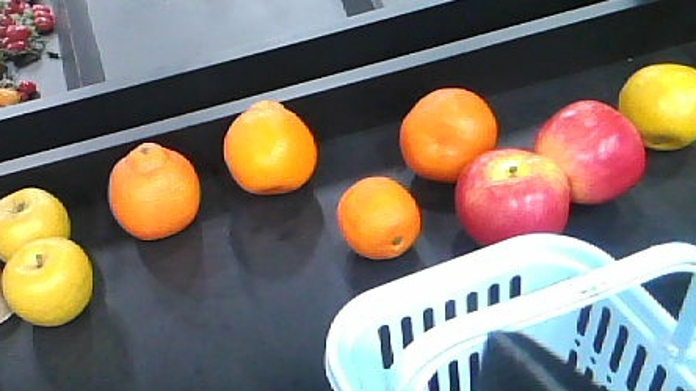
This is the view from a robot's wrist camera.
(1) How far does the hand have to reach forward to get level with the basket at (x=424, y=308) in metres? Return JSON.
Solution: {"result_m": 0.338}
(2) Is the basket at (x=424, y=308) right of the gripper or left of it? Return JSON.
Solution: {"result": "right"}
